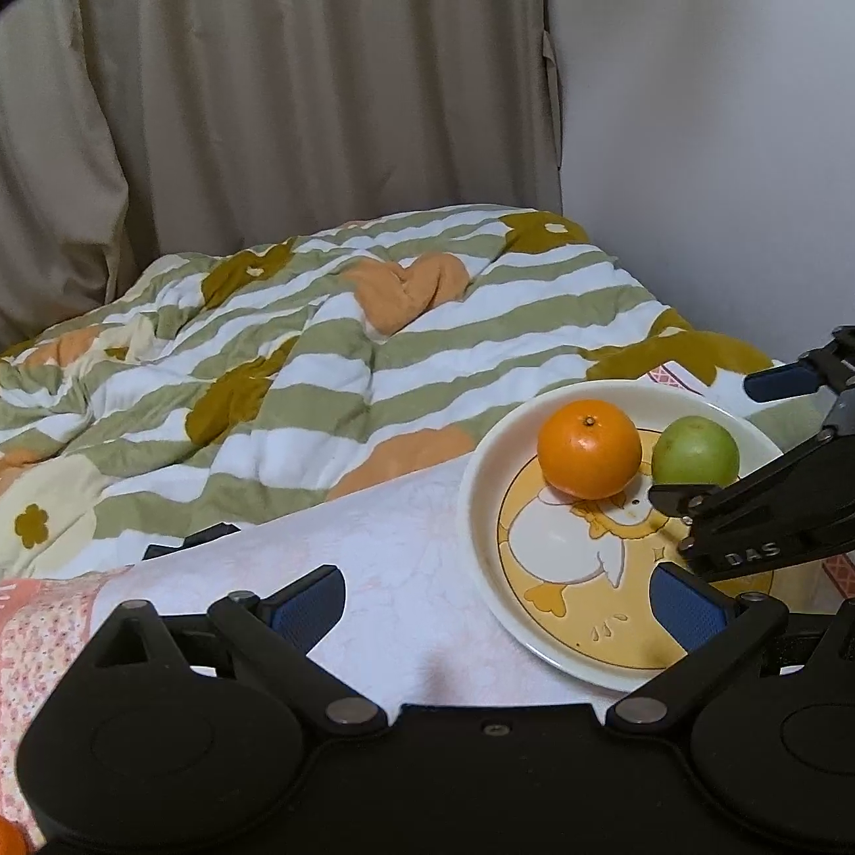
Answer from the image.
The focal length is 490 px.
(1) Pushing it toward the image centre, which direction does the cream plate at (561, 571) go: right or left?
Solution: Left.
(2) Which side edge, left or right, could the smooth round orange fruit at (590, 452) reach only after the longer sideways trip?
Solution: Left.
